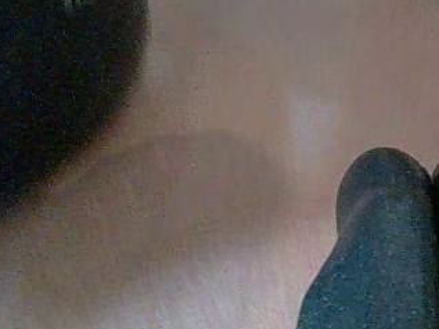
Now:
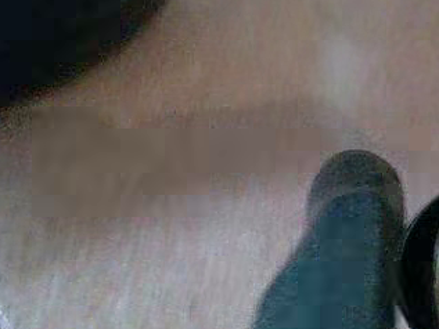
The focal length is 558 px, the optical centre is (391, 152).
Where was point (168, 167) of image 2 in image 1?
[145, 247]
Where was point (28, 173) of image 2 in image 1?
[13, 270]
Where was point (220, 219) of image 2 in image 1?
[199, 287]
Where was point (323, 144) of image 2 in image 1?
[287, 205]
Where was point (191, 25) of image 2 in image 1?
[152, 111]
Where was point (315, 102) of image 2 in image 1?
[275, 168]
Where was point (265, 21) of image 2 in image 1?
[221, 98]
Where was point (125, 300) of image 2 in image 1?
out of view
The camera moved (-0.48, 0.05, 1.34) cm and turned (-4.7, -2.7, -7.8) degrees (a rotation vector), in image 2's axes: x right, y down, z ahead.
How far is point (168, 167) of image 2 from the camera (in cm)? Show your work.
In image 1: (145, 247)
Lens distortion: small
Corrected for the turn = (145, 247) rotated by (4.7, 2.7, 7.8) degrees = (170, 168)
Shift in x = 170 − 168 = 2 px, too small to triangulate
Estimated depth ≈ 12.6 cm
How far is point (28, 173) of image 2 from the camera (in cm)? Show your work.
In image 1: (13, 270)
Lens distortion: too large to triangulate
Estimated depth ≈ 11.6 cm
